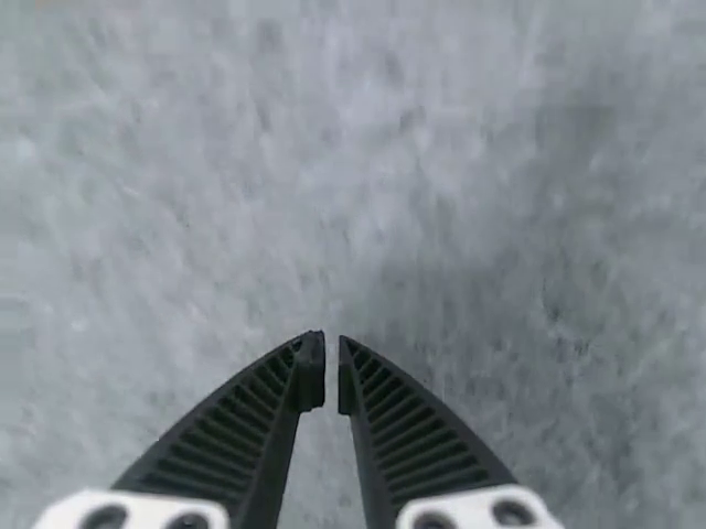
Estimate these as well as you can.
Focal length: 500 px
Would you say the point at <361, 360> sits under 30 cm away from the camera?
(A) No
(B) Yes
(B)
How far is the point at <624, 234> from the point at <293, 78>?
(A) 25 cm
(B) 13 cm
(B)
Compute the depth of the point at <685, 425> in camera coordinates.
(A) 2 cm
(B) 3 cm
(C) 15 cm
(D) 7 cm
(C)
